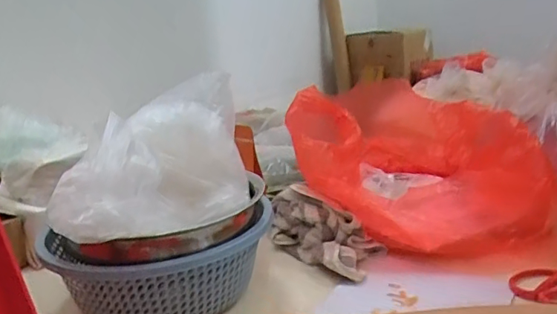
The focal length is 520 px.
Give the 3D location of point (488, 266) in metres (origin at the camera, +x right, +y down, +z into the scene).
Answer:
(0.323, 0.168, 0.798)

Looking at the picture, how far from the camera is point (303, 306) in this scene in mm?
726

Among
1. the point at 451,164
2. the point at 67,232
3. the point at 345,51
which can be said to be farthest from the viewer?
the point at 345,51

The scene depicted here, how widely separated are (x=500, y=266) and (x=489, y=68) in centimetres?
92.8

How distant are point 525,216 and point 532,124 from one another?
59.0 centimetres

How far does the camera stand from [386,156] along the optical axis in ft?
3.44

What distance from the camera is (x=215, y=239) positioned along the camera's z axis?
2.125 feet

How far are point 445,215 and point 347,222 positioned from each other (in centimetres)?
16.3

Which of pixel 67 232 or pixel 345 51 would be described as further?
pixel 345 51

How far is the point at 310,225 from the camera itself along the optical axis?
82.7 centimetres

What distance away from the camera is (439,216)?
82.6 cm

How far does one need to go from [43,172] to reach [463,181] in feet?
2.25

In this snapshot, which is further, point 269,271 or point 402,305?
point 269,271

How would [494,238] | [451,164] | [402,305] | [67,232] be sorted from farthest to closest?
[451,164] → [494,238] → [402,305] → [67,232]

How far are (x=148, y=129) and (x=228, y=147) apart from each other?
109 millimetres

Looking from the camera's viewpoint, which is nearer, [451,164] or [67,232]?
[67,232]

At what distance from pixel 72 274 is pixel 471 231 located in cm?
58.6

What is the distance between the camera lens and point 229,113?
2.262ft

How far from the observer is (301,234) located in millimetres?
837

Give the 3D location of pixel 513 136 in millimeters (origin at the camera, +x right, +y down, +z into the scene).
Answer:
(354, -31, 779)

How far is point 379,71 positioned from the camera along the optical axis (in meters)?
2.44

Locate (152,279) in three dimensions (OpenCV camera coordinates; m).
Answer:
(-0.144, 0.140, 0.594)

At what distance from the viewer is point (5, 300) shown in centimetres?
44.1
